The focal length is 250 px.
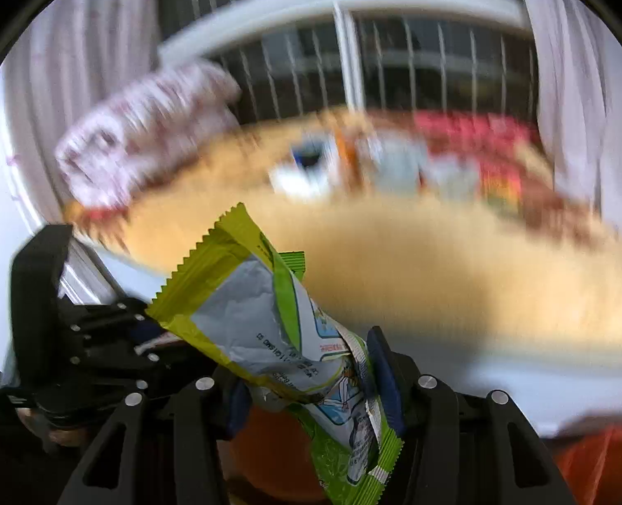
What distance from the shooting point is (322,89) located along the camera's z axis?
819mm

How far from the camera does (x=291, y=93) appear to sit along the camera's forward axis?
2.853ft

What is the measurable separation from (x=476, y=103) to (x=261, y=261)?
940 millimetres

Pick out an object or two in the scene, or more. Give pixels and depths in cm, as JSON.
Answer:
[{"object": "bed", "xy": [397, 259], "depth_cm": 21.3}]

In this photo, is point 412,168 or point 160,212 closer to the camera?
point 412,168

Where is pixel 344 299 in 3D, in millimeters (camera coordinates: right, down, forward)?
(28, 39, 210)

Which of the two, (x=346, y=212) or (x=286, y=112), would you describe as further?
(x=286, y=112)

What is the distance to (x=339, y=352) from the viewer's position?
0.09 m

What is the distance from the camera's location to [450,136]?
1.734ft

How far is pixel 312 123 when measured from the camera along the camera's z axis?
2.370 feet

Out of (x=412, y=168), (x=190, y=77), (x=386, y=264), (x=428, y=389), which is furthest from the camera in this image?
(x=190, y=77)

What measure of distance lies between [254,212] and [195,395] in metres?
0.27

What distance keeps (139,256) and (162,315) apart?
0.36 meters

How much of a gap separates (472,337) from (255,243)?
0.19 m

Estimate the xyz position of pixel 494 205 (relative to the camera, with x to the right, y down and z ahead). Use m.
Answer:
(0.261, -0.073, 0.289)

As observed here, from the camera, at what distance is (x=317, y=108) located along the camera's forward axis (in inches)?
34.68

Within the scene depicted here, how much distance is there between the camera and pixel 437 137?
53.2cm

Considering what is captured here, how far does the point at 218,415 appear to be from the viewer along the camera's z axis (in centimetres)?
6.3
